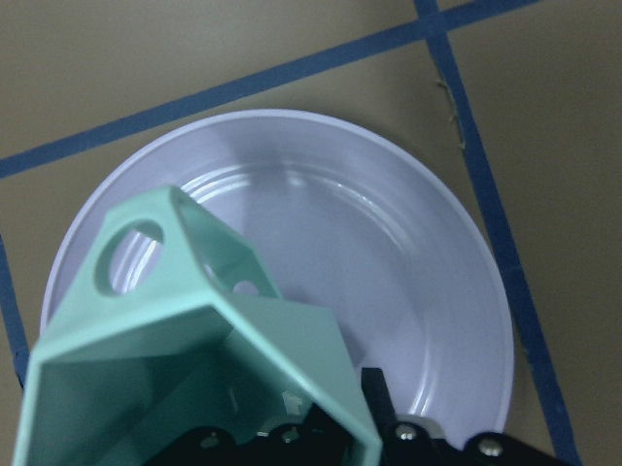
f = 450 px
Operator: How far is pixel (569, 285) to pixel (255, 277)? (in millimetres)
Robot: My estimate is 137 mm.
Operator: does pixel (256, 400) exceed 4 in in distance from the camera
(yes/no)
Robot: Yes.
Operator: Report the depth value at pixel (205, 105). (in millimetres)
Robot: Roughly 220 mm from the viewpoint.
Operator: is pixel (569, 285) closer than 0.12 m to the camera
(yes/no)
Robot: No.
